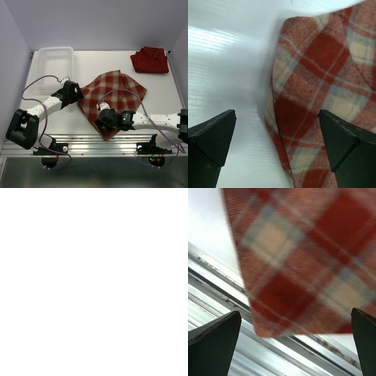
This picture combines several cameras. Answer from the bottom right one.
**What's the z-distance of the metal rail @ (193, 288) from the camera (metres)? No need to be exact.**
0.22 metres.

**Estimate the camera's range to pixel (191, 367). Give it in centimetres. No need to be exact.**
9 centimetres.

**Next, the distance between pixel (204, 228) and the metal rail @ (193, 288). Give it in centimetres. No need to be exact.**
7 centimetres.

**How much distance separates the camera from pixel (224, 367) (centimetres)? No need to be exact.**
12 centimetres.

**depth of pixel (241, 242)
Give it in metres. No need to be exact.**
0.18 metres.

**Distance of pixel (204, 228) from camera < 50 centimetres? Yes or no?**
Yes.

